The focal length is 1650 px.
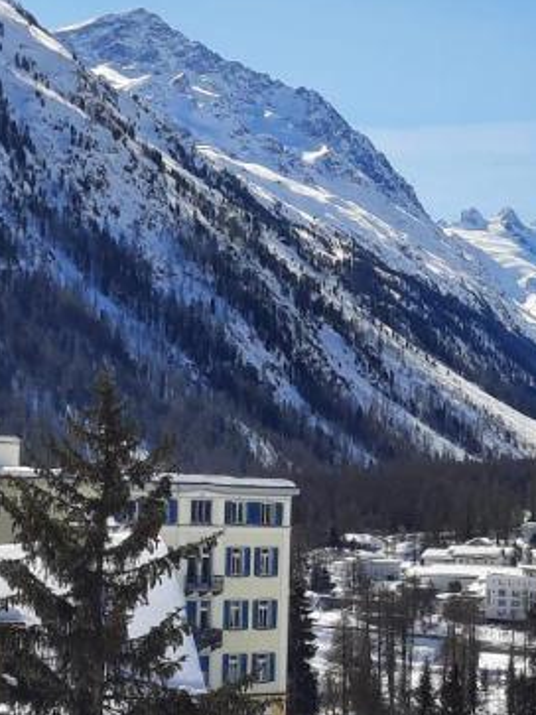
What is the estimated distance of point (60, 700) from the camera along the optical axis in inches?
752

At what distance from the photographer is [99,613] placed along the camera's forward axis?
63.2ft

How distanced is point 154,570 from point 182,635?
1054 millimetres

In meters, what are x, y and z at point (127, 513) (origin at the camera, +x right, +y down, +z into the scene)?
(-1.73, 1.92, 20.41)

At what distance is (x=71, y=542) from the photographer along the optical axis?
19325 mm

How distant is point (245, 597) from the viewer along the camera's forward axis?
67.7m

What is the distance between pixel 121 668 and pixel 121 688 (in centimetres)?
23

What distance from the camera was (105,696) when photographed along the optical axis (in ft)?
62.9

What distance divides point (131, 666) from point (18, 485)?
2.74 m

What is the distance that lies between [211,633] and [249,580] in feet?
25.2

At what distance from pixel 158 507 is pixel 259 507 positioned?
4961 cm

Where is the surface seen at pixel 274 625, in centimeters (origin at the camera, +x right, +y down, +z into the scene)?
(30, 1111, 6846)

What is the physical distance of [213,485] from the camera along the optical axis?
222ft

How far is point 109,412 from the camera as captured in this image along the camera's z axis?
20.6 meters

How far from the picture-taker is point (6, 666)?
62.6 feet

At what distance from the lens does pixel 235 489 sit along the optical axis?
68.6 meters

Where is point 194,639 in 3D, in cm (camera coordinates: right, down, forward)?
(-244, 936, 5501)
